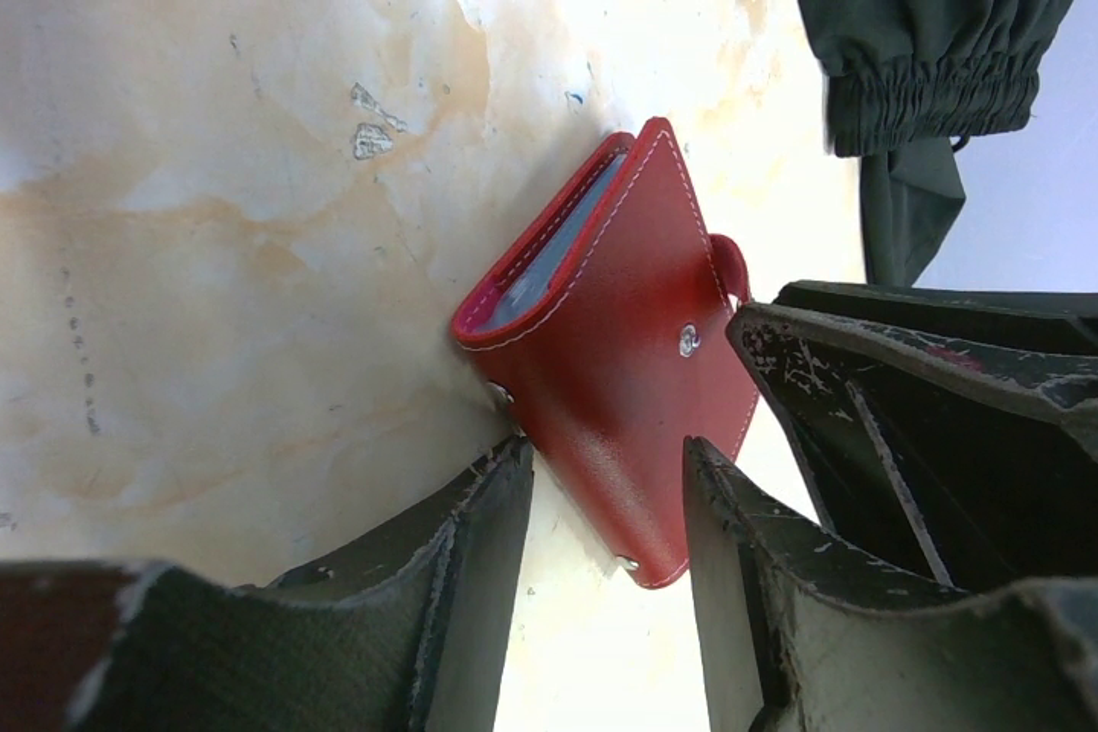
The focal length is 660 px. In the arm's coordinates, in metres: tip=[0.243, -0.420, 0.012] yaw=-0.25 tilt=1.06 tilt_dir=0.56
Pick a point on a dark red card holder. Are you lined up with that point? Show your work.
Dark red card holder: at (619, 377)
Where the gripper would land if lowered vertically: (596, 450)
Gap right in the picture ≈ 0.004 m
Gap up in the picture ≈ 0.017 m
Picture right, in the arm's axes = (cos(yaw), sin(yaw)) = (cos(-0.25), sin(-0.25)) = (0.969, -0.247)
Picture up, in the arm's axes = (-sin(yaw), cos(yaw)) = (0.247, 0.969)
Move = gap right · picture right + gap up · picture up = 0.004 · (0.969, -0.247) + 0.017 · (0.247, 0.969) = (0.008, 0.015) m
New position = tip + move = (0.243, -0.420) + (0.008, 0.015) = (0.251, -0.405) m
Distance to move = √(0.008² + 0.015²) = 0.017 m
Lined up (within 0.02 m)? 0.017 < 0.02, so yes
